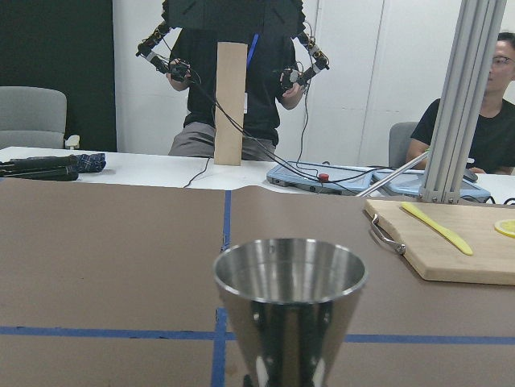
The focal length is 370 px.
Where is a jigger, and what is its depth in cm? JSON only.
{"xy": [276, 304], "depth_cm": 16.4}
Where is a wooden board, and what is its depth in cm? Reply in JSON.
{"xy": [431, 254], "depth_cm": 45.7}
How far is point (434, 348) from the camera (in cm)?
32.2
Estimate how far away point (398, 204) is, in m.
0.626
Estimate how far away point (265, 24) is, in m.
1.156
